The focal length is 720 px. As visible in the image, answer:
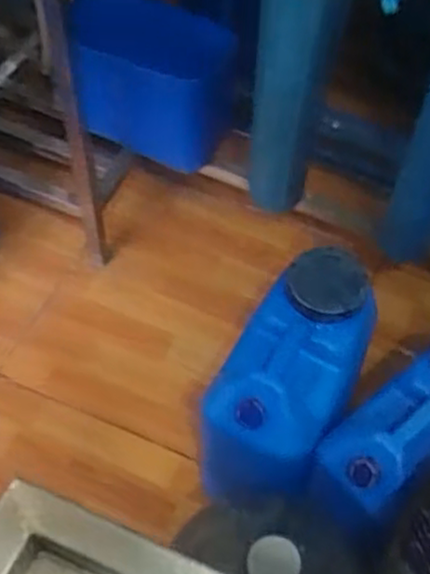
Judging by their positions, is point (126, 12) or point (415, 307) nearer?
point (126, 12)

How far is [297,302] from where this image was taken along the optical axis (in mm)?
1044

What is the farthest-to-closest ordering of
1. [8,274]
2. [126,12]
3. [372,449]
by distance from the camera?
1. [8,274]
2. [126,12]
3. [372,449]

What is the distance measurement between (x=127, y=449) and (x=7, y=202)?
65.0 cm

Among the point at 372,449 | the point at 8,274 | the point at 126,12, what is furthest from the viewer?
the point at 8,274

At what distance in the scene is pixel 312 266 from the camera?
3.487 feet

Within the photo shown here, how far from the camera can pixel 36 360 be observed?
1436mm

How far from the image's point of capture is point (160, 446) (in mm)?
1347

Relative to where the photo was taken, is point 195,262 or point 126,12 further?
point 195,262

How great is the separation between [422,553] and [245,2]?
39.07 inches

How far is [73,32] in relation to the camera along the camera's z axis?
1.311m

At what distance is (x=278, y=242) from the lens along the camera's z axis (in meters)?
1.601

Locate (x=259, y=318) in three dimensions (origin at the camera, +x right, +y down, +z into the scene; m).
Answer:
(0.066, 0.047, 1.069)

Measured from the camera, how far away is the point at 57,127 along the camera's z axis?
5.078ft

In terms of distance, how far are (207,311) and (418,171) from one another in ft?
1.940

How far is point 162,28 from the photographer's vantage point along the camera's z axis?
129.4 cm

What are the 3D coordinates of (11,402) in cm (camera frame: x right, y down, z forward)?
(-38.8, 22.1, 137.7)

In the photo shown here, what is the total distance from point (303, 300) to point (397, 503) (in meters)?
0.313

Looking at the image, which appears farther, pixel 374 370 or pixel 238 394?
pixel 374 370

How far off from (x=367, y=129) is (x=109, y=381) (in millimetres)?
732

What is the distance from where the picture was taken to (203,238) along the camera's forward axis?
160.2cm

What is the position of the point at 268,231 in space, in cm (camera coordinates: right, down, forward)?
(12.0, -12.2, 160.7)

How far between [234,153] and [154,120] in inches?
10.96
